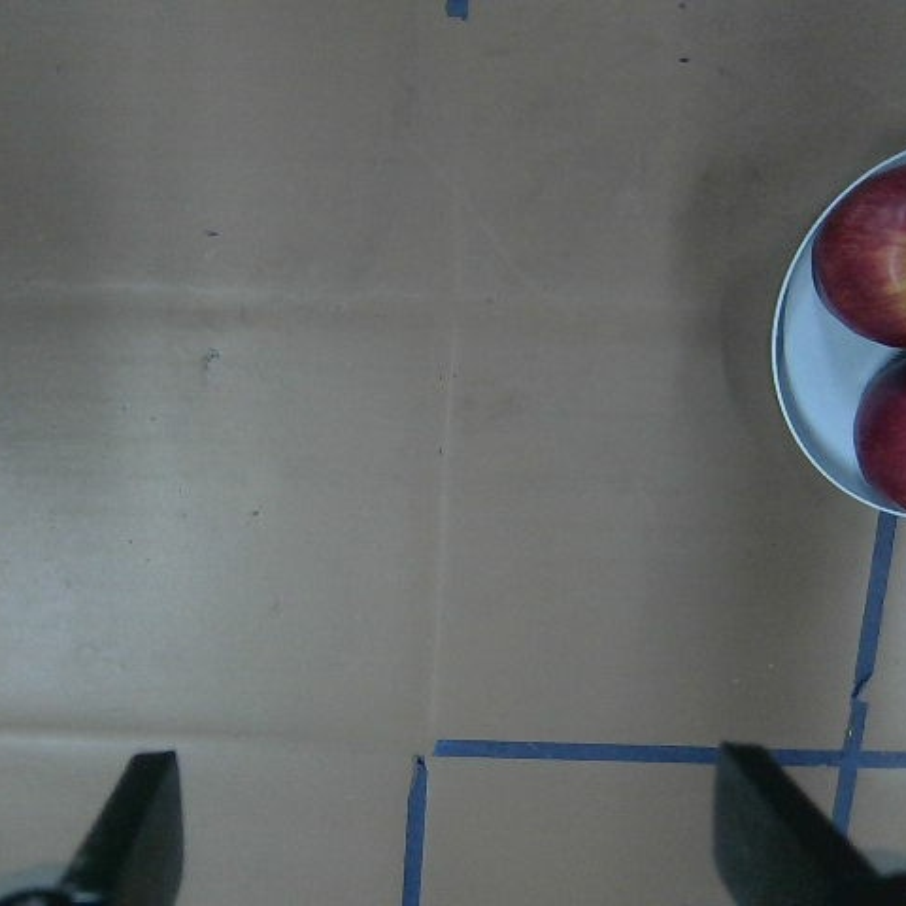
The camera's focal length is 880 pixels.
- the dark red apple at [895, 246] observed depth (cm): 35.7
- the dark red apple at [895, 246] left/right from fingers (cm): 19.8 to the right
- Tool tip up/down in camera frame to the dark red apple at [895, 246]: up
